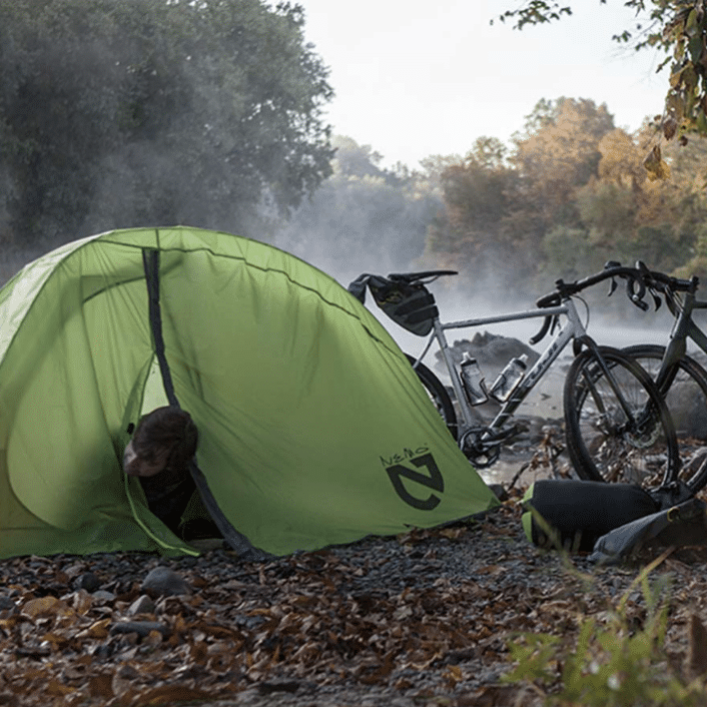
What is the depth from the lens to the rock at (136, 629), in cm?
334.0
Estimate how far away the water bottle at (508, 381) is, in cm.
582.0
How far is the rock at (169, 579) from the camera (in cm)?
383.2
